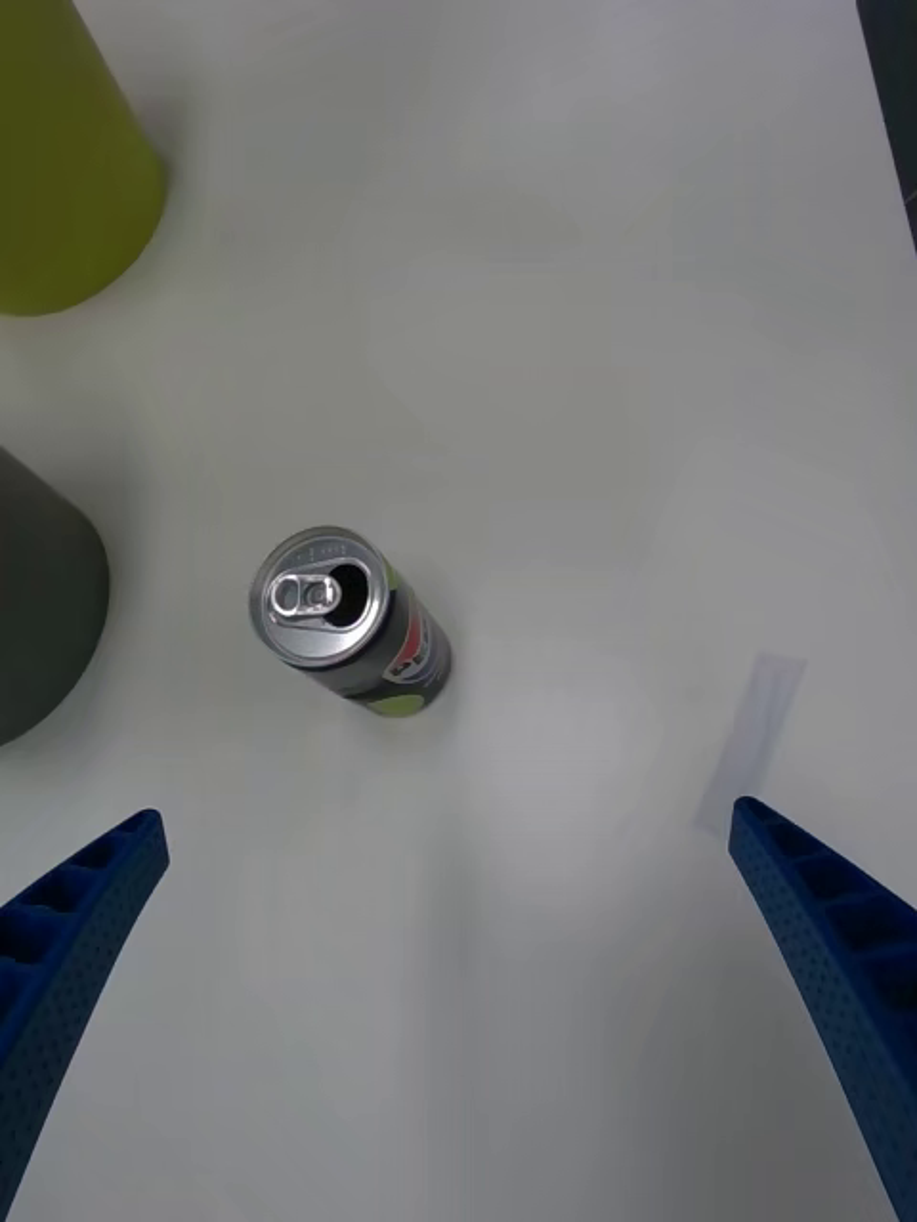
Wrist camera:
Question: To grasp the can near 339,608, what opening width is needed?
Answer: The physical width of the can near 339,608 comes out to 1.8 inches.

Question: Tell me the distance from the viewpoint to the can near 339,608.
Answer: The distance from the camera to the can near 339,608 is 10.3 inches.

